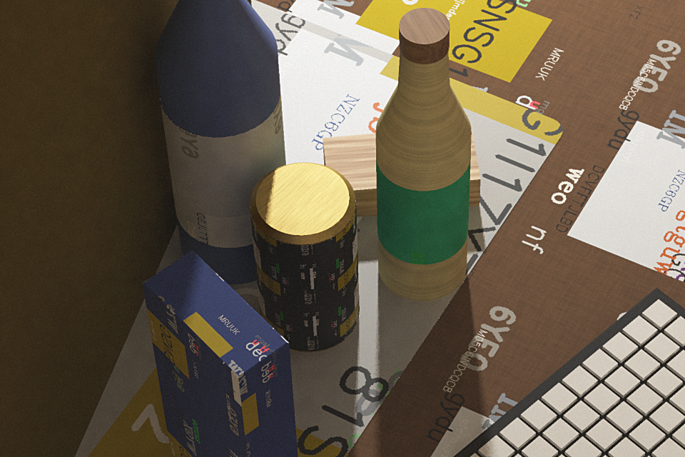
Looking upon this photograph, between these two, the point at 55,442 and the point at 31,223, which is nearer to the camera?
the point at 31,223

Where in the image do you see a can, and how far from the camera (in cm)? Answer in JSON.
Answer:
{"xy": [306, 254], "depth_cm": 125.8}

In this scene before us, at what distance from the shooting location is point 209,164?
50.59 inches

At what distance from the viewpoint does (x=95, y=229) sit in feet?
4.08

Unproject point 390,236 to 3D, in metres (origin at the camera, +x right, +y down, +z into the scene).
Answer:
(0.031, 0.005, 1.328)

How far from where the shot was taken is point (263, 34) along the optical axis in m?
1.24

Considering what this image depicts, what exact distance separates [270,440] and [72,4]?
0.28 metres

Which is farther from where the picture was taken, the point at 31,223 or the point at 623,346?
the point at 623,346

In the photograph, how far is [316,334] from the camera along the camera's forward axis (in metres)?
1.32

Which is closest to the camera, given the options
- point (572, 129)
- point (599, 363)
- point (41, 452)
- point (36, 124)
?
point (36, 124)

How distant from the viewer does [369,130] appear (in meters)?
1.46

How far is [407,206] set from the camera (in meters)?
1.29

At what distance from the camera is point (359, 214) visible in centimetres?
141.3

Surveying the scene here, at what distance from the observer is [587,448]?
4.174ft

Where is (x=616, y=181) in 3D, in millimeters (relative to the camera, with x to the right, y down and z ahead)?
(192, -33, 1430)

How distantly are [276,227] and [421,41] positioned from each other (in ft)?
0.49

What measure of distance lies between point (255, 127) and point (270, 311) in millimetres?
128

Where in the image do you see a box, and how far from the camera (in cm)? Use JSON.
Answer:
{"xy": [218, 367], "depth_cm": 113.3}

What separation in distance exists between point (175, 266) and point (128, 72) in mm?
144
